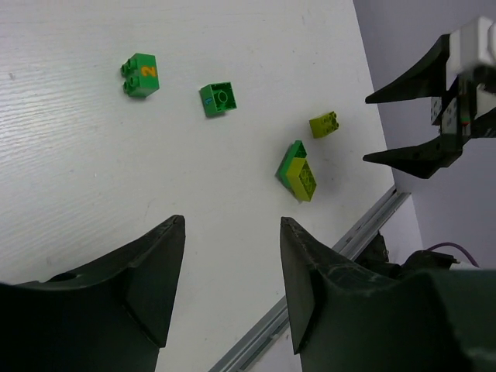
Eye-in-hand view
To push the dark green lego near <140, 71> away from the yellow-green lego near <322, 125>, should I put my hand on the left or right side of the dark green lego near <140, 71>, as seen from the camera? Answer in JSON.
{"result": "right"}
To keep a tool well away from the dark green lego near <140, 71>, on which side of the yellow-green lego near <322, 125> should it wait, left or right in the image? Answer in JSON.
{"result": "right"}
